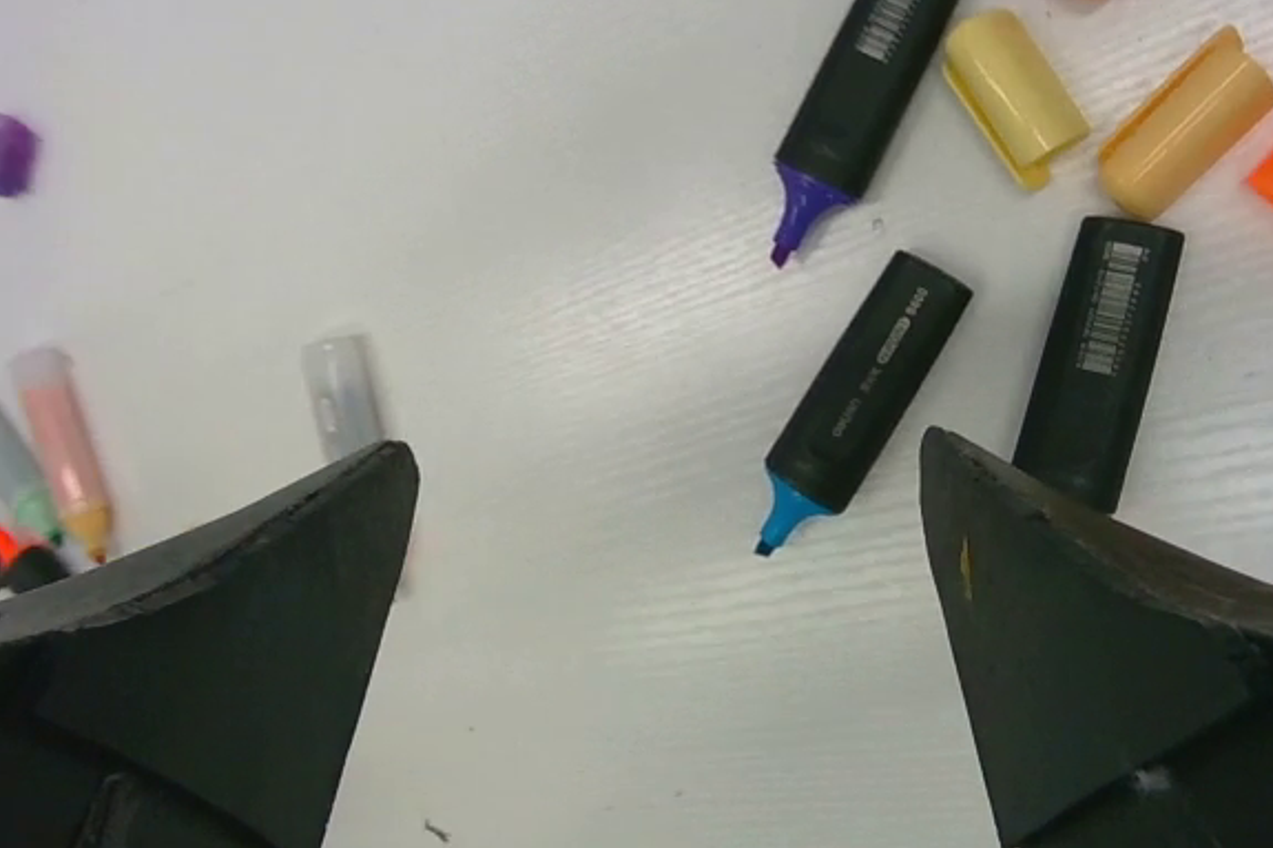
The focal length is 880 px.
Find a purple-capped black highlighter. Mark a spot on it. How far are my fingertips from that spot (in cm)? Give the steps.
Where the fingertips would meet: at (663, 456), depth ≈ 14.9 cm
Purple-capped black highlighter: at (880, 54), depth ≈ 22.9 cm
Ahead = object depth - fingertip depth = 22.9 - 14.9 = 8.0 cm
Right of the fingertips ≈ 5.4 cm
Down from the fingertips ≈ -9.5 cm
Distance = sqrt(ahead^2 + right^2 + down^2) = sqrt(8.0^2 + 5.4^2 + (-9.5)^2) = 13.5 cm
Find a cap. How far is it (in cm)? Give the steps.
Pixel: (997, 71)
Opposite edges: (964, 21), (1053, 155)
Span in the image = sqrt((1053 - 964)^2 + (155 - 21)^2) = 161 px
Real span ≈ 4.0 cm
Distance from the camera = focal length * real span / span in the image = 880 * 4.0 / 161 = 21.9 cm
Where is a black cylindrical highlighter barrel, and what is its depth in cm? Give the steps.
Pixel: (1116, 293)
Opposite edges: (1045, 346), (1152, 375)
Span in the image = sqrt((1152 - 1045)^2 + (375 - 346)^2) = 111 px
Real span ≈ 2.6 cm
Distance from the camera = focal length * real span / span in the image = 880 * 2.6 / 111 = 20.6 cm
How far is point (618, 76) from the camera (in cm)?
27.3
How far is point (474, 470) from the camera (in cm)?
31.3
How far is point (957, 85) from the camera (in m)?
0.222
